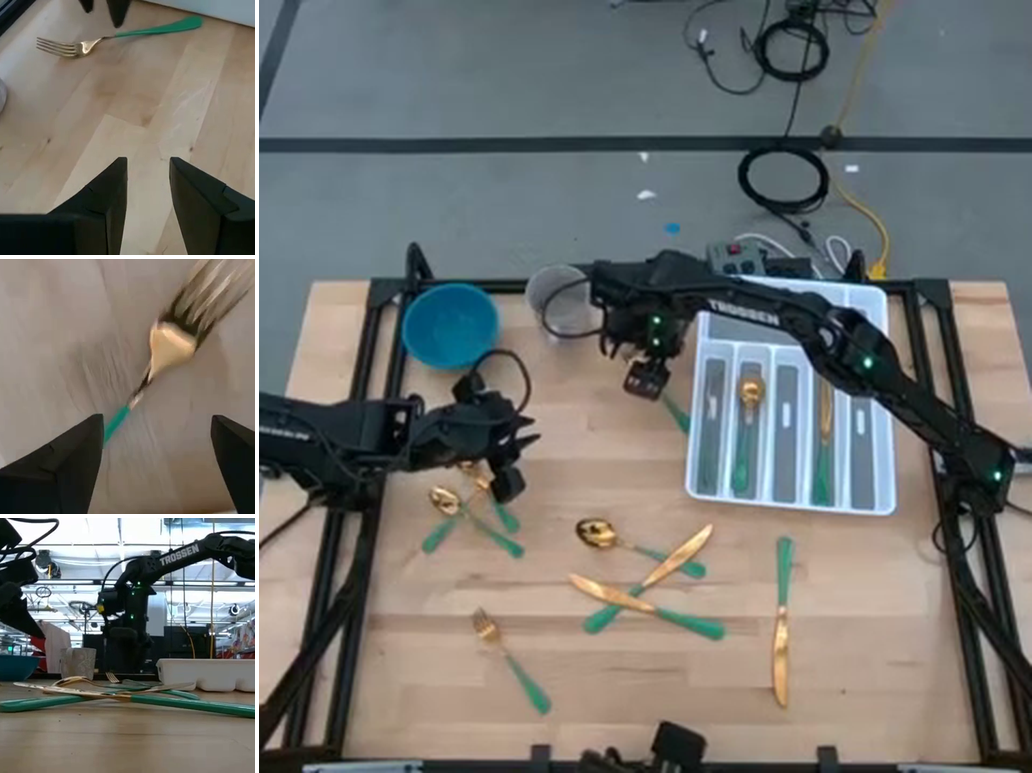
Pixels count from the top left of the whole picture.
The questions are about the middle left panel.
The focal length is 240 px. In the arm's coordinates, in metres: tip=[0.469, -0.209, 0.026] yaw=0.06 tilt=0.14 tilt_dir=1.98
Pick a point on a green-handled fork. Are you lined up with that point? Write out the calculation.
Green-handled fork: pixel (183, 324)
Spot straight below the gripper: (157, 404)
Gap right in the picture ≈ 0.013 m
Gap up in the picture ≈ 0.044 m
Picture right, in the arm's axes = (cos(yaw), sin(yaw)) = (cos(0.06), sin(0.06)) = (0.998, 0.060)
Picture up, in the arm's axes = (-sin(yaw), cos(yaw)) = (-0.060, 0.998)
Move = gap right × picture right + gap up × picture up = 0.013 × (0.998, 0.060) + 0.044 × (-0.060, 0.998) = (0.010, 0.045) m
Target = tip + move = (0.469, -0.209) + (0.010, 0.045) = (0.479, -0.164) m
Length of the move = √(0.010² + 0.045²) = 0.046 m
Lined up (within 0.02 m)? 0.046 ≥ 0.02, so no
